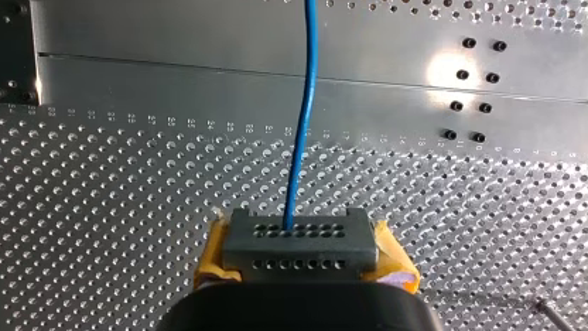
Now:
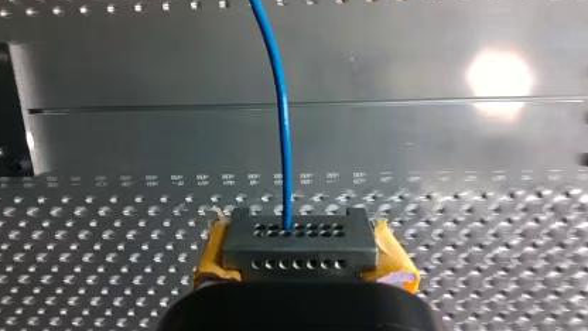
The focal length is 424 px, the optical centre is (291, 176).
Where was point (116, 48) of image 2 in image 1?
[115, 14]
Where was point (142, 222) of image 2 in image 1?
[121, 150]
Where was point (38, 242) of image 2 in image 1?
[35, 159]
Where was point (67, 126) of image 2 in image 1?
[69, 69]
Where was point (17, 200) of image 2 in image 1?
[21, 123]
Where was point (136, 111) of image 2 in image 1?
[125, 63]
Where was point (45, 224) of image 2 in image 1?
[42, 144]
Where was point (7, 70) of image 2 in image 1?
[26, 19]
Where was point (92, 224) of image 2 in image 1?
[81, 148]
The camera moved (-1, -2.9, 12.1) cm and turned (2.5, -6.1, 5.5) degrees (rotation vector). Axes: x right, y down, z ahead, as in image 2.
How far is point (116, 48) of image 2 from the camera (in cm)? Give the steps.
In image 1: (115, 14)
Lens distortion: small
With the camera's turn undone = (115, 14) rotated by (-2.5, 6.1, -5.5) degrees = (155, 55)
Shift in x = 155 - 116 = 39 px
Pixels from centre = 155 - 291 = -136 px
Depth = (focal length * move right - pixels from centre * move ahead) / shift = (424 * (-1) - (-136) * 12.1) / 39 = (-424 - (-1645.6)) / 39 = 1221.6 / 39 = 31.3 cm
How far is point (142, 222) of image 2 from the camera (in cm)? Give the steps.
In image 1: (121, 150)
Lens distortion: small
With the camera's turn undone = (121, 150) rotated by (-2.5, 6.1, -5.5) degrees = (171, 183)
Shift in y = 183 - 222 = -39 px
Pixels from centre = 183 - 176 = 7 px
Depth = (focal length * move down - pixels from centre * move ahead) / shift = (424 * (-2.9) - 7 * 12.1) / (-39) = (-1229.6 - 84.7) / (-39) = -1314.3 / (-39) = 33.7 cm
